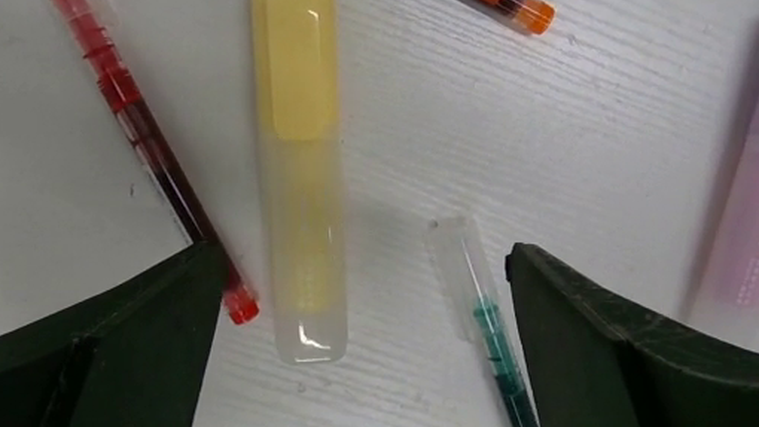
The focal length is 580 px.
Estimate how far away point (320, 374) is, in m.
0.199
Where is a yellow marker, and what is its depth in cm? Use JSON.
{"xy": [292, 11], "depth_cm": 16.0}
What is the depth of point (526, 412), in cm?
20.6
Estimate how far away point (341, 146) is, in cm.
18.4
